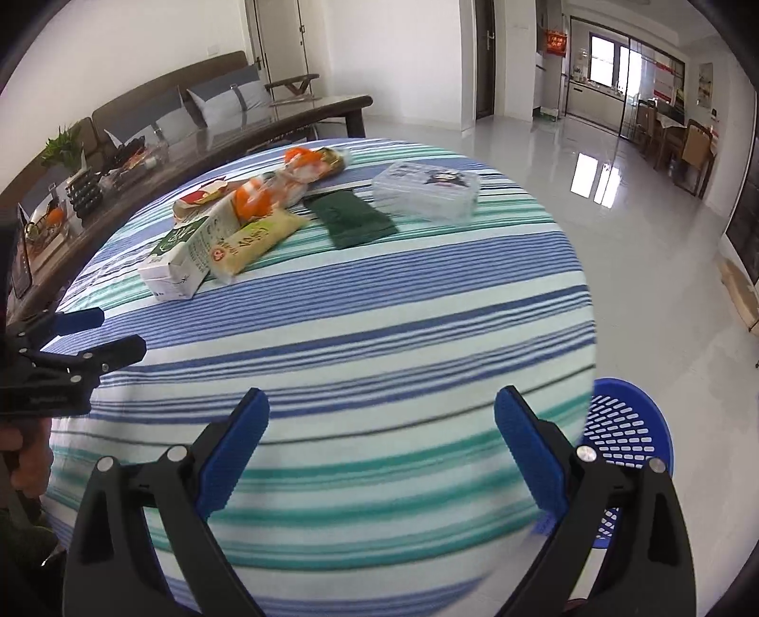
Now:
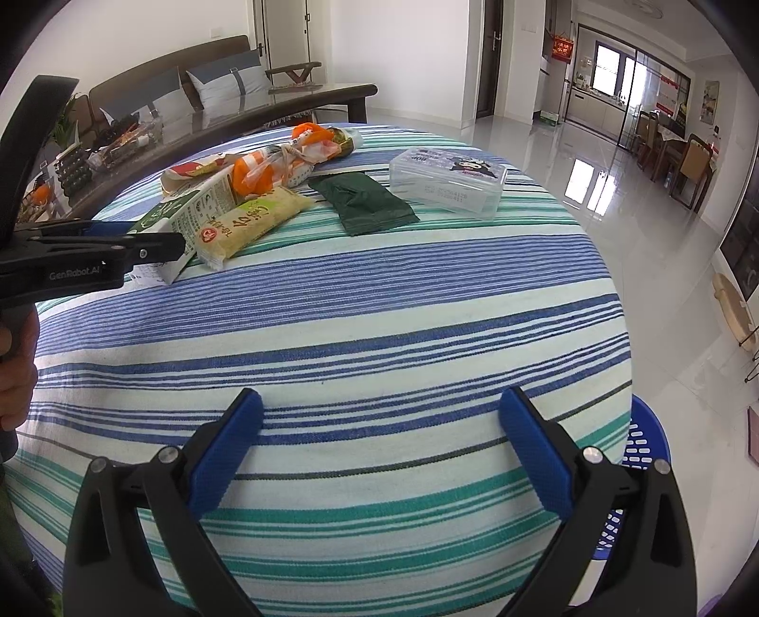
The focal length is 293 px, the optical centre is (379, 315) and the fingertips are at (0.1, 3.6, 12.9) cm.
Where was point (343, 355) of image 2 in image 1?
[329, 347]
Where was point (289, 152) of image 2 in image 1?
[283, 176]
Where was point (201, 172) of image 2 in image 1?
[208, 199]
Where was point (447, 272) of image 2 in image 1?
[419, 276]
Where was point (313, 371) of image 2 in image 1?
[305, 361]
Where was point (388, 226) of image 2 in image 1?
[370, 239]
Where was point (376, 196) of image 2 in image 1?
[359, 212]
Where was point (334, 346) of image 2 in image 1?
[322, 341]
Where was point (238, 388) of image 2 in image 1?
[247, 381]
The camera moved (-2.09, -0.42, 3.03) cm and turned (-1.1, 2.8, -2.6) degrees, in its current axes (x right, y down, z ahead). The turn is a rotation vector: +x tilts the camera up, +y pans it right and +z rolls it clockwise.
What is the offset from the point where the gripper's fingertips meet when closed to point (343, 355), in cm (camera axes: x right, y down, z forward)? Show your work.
Same point in image 1: (329, 347)
Lens distortion: small
With the camera's turn undone = (329, 347) rotated by (1.1, -2.8, 2.6) degrees = (313, 339)
Parallax in x = 313 - 343 = -30 px
Pixels from centre = 313 - 379 = -66 px
Depth = (focal length * move right - pixels from centre * move ahead) / parallax = (293 * (-2.09) - (-66) * 3.03) / (-30) = (-612.37 - (-199.98)) / (-30) = -412.39 / (-30) = 13.7 cm
Right of the camera = (x - centre x) * depth / focal length = (343 - 379) * 13.7 / 293 = -1.7 cm
Down from the camera = (y - centre y) * depth / focal length = (355 - 315) * 13.7 / 293 = 1.9 cm
From the fingertips = (right, down, depth) - fingertips = (-1.7, 1.9, 13.7) - (0.1, 3.6, 12.9) = (-1.8, -1.7, 0.8) cm
Is that point where the fingertips would close? maybe
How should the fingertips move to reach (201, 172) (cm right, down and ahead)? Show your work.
Same point in image 1: (208, 199)
Lens distortion: too large to triangulate
Depth by eye ~ 18.9 cm
Right of the camera ~ -14.8 cm
Down from the camera ~ -11.9 cm
From the fingertips = (right, down, depth) - fingertips = (-14.8, -11.9, 18.9) - (0.1, 3.6, 12.9) = (-14.9, -15.5, 6.0) cm
Is that point where the fingertips would close? no
